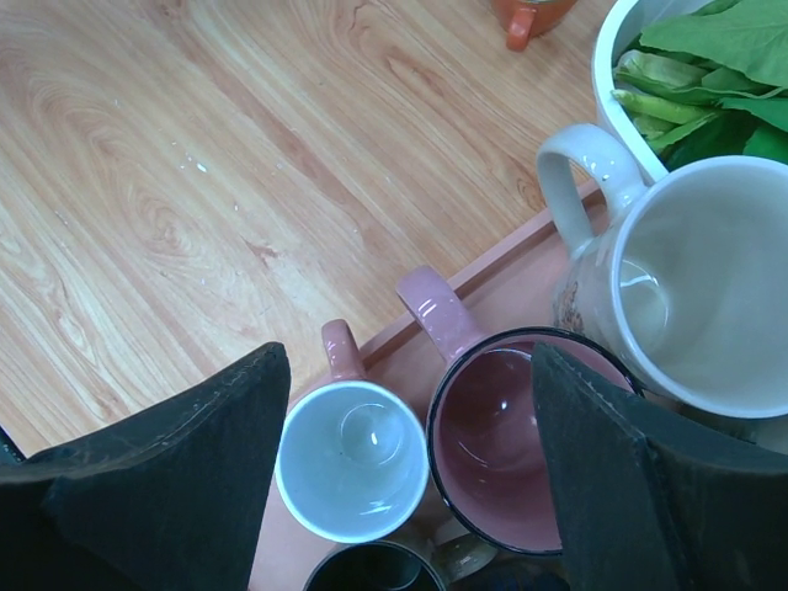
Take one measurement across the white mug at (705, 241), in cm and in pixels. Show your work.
Physical span ≈ 8.7 cm
Edges: (675, 398), (722, 156)
Span in the image = √((722 − 675)² + (398 − 156)²) = 247 px
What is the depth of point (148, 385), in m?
0.343
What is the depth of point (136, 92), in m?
0.369
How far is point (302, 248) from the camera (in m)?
0.351
